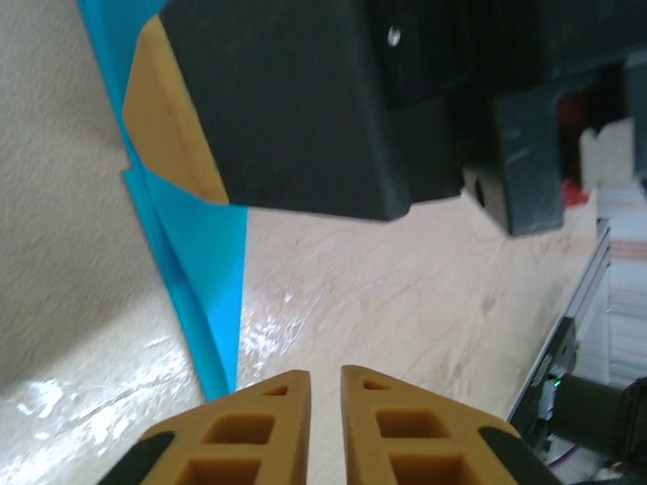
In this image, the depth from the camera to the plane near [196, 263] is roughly 12.4 centimetres.
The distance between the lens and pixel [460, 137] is 7.6 centimetres.
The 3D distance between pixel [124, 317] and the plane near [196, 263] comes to 2.6 centimetres.
